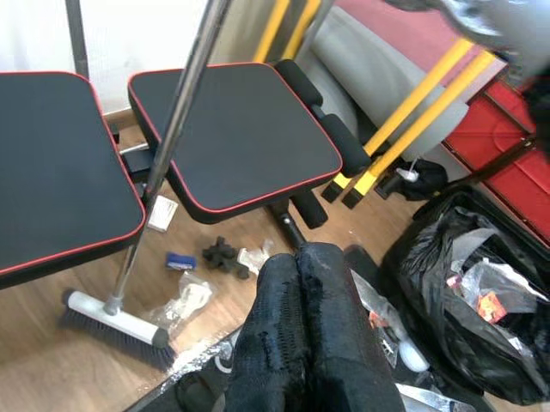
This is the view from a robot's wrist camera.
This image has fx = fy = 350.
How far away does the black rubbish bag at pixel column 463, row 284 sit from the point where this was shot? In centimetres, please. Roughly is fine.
Estimated at 102 cm.
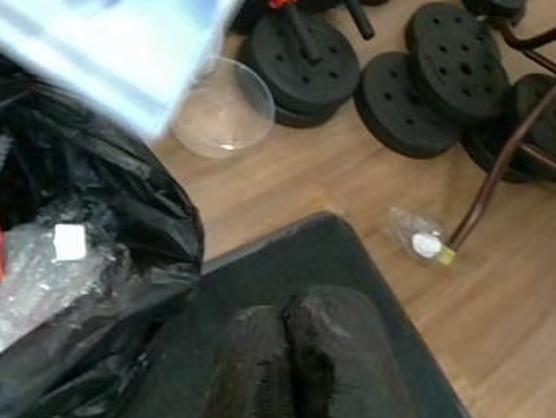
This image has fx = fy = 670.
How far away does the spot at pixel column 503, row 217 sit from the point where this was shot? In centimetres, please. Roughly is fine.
Estimated at 120 cm.
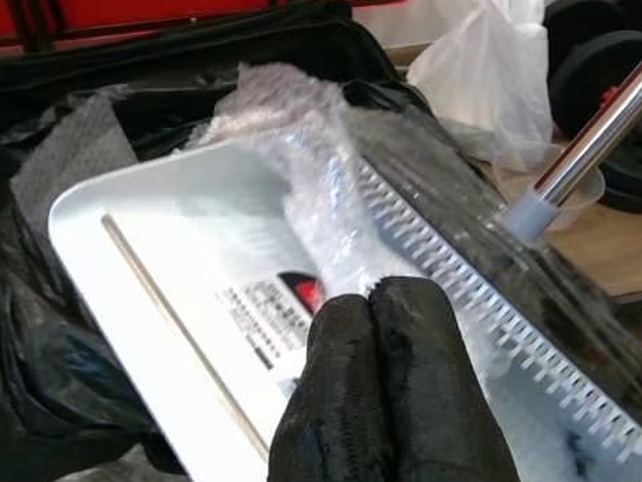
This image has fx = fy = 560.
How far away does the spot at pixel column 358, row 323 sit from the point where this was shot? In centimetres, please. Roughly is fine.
Estimated at 8 cm.
